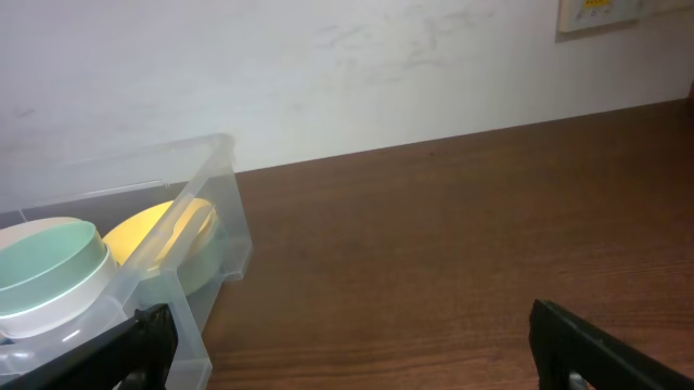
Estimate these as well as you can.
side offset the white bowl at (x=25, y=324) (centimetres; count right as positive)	-21.1
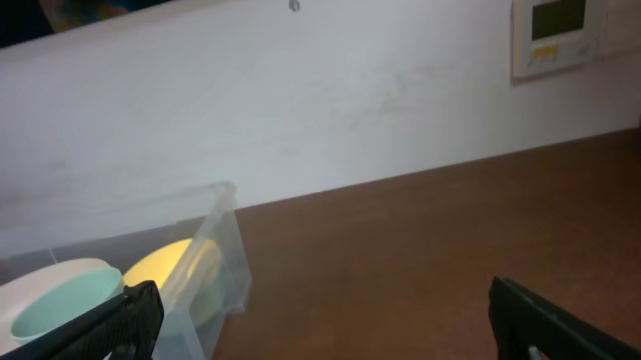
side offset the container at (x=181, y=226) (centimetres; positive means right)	-18.2
